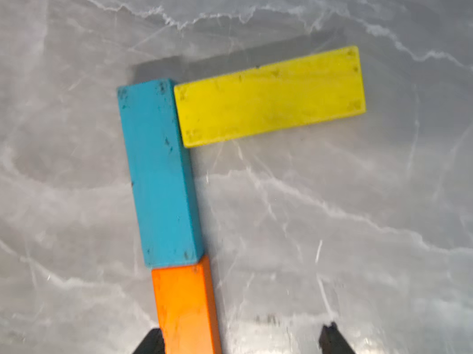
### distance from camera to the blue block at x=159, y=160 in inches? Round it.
6

